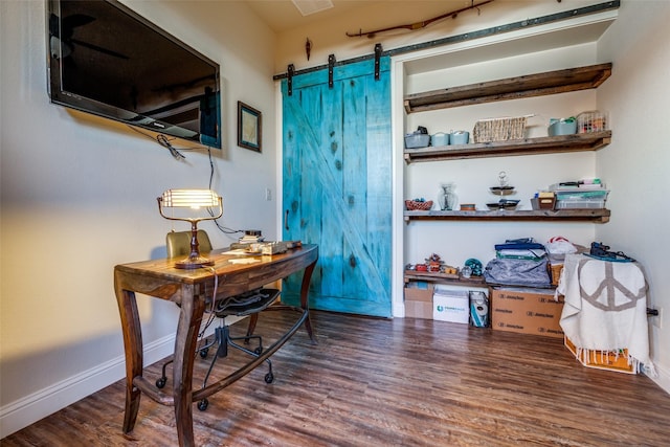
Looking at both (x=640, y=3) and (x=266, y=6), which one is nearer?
(x=640, y=3)

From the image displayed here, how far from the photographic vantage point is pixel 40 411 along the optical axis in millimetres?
1326

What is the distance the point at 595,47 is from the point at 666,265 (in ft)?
6.59

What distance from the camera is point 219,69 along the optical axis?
2.27m

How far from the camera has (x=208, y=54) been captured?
2.25 metres

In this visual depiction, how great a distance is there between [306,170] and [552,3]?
8.25 ft

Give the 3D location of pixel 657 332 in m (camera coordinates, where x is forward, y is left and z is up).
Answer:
(1.62, -1.91, -0.65)

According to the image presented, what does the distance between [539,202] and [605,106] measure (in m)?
0.92

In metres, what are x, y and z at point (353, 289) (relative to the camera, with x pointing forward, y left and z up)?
(2.81, -0.19, -0.68)

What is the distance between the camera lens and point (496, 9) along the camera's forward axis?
234cm

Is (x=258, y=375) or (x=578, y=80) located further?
(x=578, y=80)

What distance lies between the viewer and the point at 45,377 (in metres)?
1.36

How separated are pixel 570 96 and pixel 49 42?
12.1 feet

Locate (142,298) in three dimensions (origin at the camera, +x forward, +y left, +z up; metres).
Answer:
(1.84, 1.29, -0.51)

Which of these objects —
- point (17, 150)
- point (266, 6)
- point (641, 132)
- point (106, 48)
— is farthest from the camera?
point (266, 6)

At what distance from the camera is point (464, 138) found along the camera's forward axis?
2518mm

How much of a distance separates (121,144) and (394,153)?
213 centimetres

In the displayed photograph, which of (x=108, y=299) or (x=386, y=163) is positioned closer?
(x=108, y=299)

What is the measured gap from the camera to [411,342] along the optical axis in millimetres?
2152

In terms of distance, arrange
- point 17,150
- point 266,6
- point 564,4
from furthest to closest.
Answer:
1. point 266,6
2. point 564,4
3. point 17,150

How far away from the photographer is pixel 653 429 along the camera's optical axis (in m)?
1.25

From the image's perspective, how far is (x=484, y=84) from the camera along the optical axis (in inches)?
94.5

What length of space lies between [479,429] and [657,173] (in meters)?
1.77
